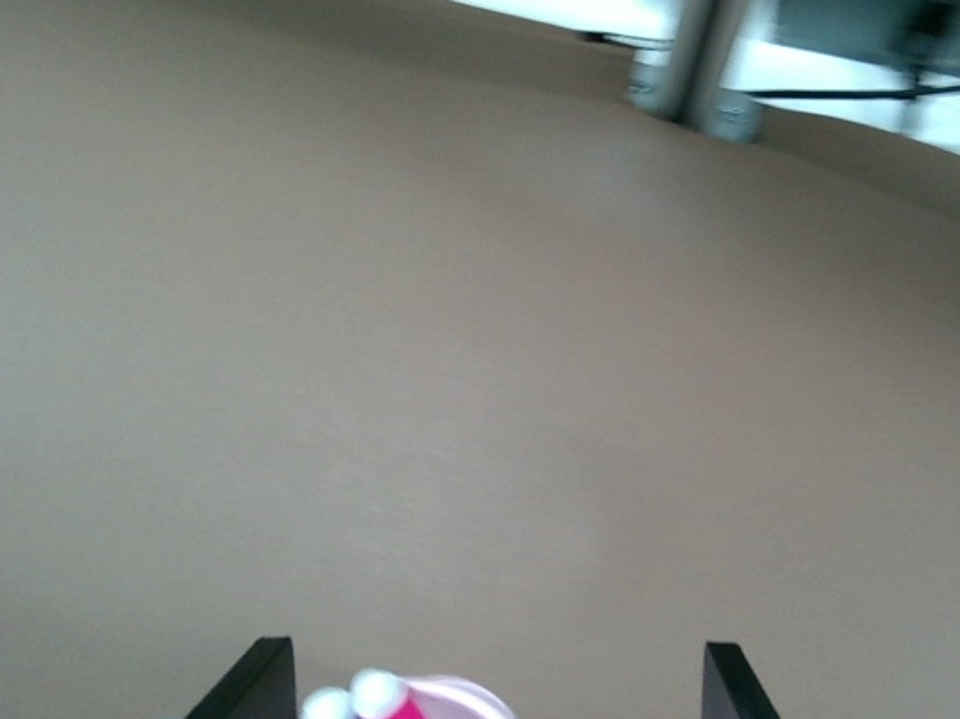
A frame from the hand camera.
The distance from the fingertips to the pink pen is 76mm.
